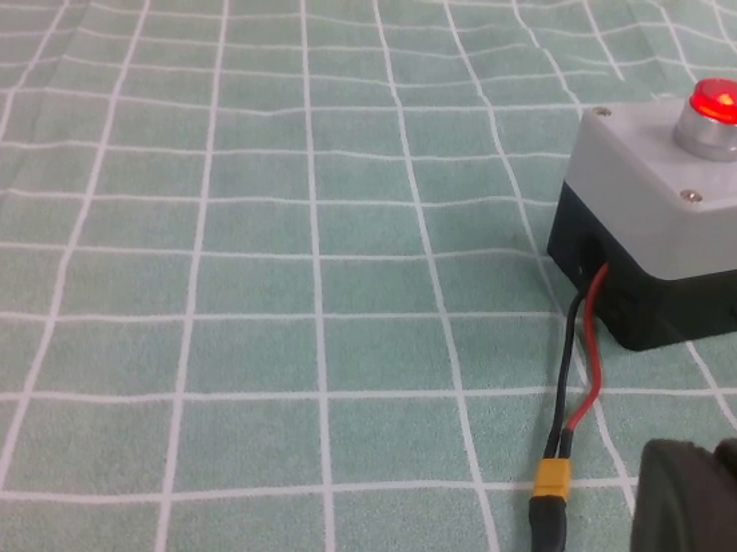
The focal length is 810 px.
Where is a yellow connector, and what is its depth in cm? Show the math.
Location: (554, 470)
Endpoints: (536, 476), (569, 480)
Apparent span = √((569 - 536)² + (480 - 476)²) = 33 px
True span ≈ 1.1 cm
Distance = focal length × true span / apparent span = 810 × 1.1 / 33 = 27.0 cm
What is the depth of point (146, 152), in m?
0.42
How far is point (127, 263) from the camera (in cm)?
35.1
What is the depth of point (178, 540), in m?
0.25
